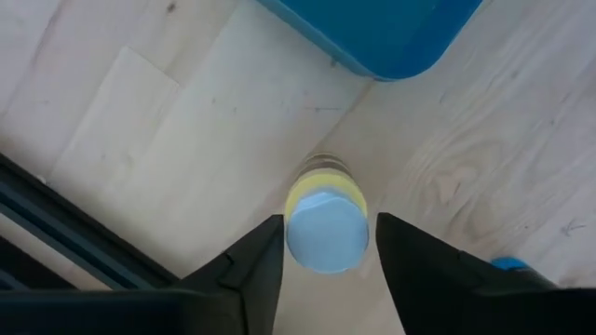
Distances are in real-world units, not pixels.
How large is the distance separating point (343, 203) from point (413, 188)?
11.2cm

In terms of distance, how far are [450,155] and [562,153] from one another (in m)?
0.066

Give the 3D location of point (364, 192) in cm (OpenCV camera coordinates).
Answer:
(4.1, 1.4, 19.1)

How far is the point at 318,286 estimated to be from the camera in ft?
0.671

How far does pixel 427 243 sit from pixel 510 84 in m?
0.149

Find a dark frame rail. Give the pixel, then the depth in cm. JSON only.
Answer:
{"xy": [75, 251], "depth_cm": 19.3}

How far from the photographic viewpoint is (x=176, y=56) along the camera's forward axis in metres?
0.185

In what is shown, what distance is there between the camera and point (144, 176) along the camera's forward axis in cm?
19.9

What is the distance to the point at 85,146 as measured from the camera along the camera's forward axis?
199 mm

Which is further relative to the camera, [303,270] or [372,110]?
[303,270]

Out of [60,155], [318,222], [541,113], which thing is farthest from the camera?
[60,155]

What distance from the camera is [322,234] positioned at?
0.095m

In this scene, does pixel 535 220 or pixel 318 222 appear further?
pixel 535 220

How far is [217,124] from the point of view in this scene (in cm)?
19.1

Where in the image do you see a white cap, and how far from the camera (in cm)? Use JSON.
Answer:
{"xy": [325, 231], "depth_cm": 9.5}

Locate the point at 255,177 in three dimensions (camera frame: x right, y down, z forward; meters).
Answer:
(-0.029, 0.004, 0.194)

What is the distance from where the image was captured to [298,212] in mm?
94

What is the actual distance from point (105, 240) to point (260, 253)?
17.5cm

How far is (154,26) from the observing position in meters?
0.183
